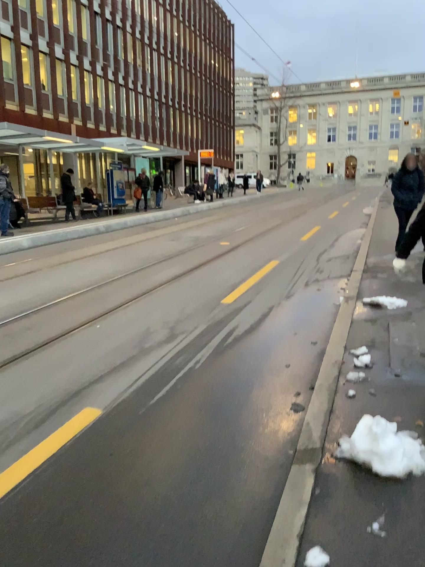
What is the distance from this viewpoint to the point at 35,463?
2.62m

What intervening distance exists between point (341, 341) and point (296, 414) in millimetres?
1347

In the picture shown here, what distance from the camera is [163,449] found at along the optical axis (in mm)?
2729

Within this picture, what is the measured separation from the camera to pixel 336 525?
1.97 m

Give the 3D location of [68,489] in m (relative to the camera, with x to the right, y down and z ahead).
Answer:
(-0.73, 1.08, 2.40)

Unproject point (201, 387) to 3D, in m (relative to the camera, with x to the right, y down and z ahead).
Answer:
(-0.08, 0.83, 3.54)

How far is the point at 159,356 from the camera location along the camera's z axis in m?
4.23

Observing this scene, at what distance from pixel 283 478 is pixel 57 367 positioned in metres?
2.36

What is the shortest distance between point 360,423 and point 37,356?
3009 mm

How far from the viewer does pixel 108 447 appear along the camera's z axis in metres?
2.77

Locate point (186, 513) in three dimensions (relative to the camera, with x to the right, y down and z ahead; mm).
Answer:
(-119, 1101, 2195)

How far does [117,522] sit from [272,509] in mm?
715

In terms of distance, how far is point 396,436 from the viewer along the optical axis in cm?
240

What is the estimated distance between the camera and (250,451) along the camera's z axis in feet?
8.76

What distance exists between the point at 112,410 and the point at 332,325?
8.14 feet

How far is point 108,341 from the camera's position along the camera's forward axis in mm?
4742

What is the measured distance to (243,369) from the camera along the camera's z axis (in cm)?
383
